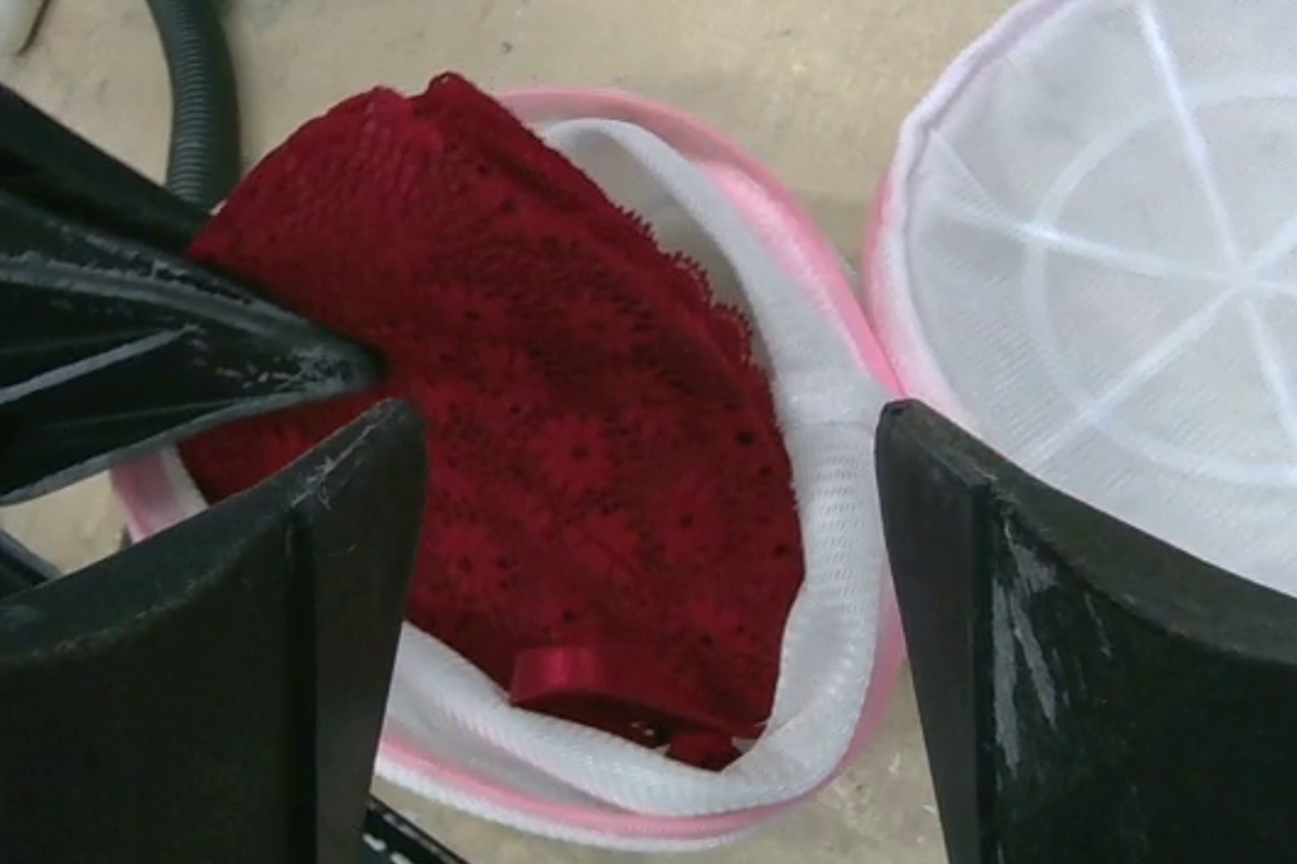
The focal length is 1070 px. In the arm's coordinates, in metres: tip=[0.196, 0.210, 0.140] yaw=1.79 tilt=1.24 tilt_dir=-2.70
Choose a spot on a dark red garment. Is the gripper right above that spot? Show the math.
Dark red garment: at (414, 223)
Where the gripper would land: (779, 457)
Offset right in the image ≈ -0.037 m
Offset up in the image ≈ 0.034 m
Image right, in the arm's axes = (cos(yaw), sin(yaw)) = (cos(1.79), sin(1.79)) = (-0.217, 0.976)
Image up, in the arm's axes = (-sin(yaw), cos(yaw)) = (-0.976, -0.217)
Move = offset right × image right + offset up × image up = -0.037 × (-0.217, 0.976) + 0.034 × (-0.976, -0.217) = (-0.025, -0.043) m
Target = tip + move = (0.196, 0.210) + (-0.025, -0.043) = (0.171, 0.167) m
Distance to move = √((-0.025)² + (-0.043)²) = 0.050 m
Lined up (within 0.02 m)? 0.050 ≥ 0.02, so no
